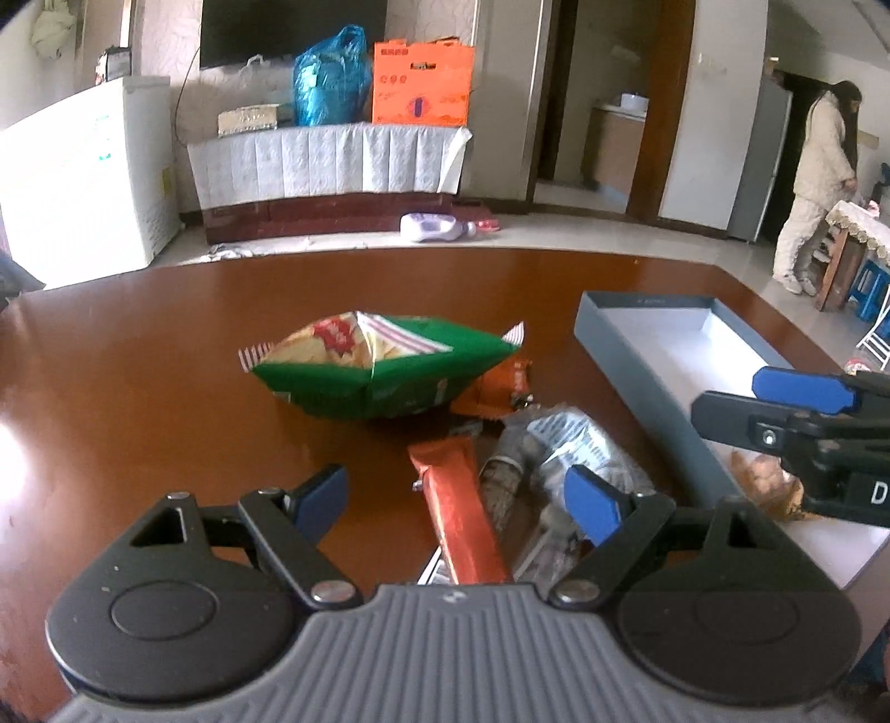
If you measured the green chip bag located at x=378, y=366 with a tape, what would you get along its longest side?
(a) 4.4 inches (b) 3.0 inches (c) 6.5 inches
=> a
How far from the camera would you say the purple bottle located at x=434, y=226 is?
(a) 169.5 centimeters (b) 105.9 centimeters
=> a
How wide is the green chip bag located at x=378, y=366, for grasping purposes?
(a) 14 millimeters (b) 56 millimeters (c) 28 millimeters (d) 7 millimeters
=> b
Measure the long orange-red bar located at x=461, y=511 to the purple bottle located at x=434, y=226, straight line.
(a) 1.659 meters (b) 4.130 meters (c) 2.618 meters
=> a
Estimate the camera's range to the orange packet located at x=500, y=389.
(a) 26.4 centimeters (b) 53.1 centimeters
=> a
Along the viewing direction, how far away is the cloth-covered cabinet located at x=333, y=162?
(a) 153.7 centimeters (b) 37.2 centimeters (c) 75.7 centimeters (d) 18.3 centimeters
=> a
